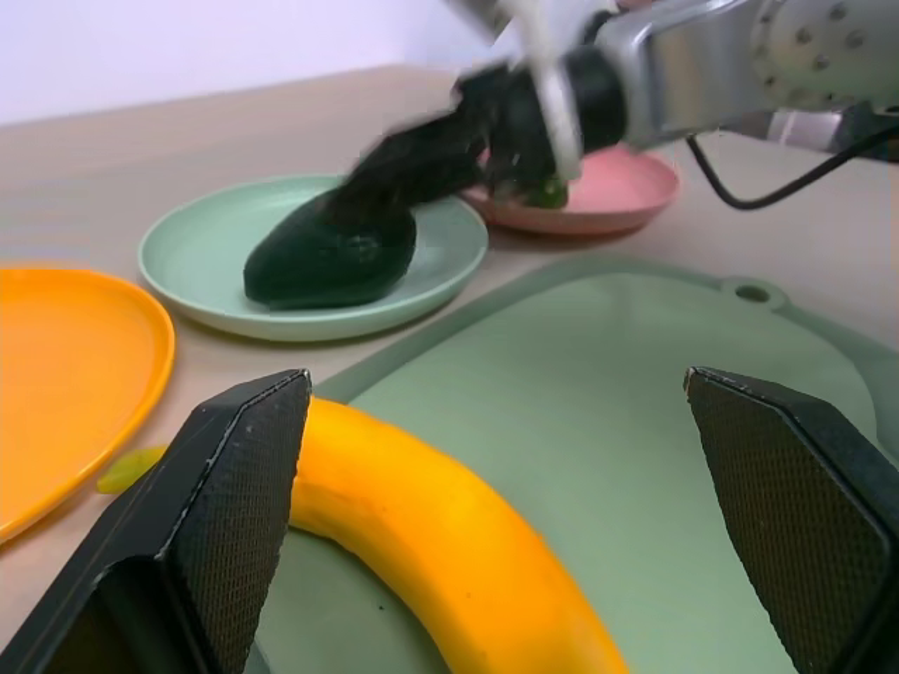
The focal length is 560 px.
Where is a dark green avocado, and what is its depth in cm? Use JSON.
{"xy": [335, 253], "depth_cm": 25.9}
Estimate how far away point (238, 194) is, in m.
0.358
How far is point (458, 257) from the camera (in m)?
0.300
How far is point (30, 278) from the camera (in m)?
0.261
